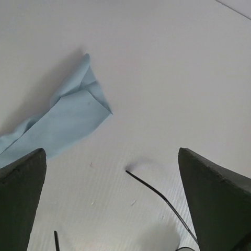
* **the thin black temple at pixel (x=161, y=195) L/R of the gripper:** right
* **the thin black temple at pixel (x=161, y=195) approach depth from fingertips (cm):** 2.9
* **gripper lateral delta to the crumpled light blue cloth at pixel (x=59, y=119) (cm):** 5.0 to the left
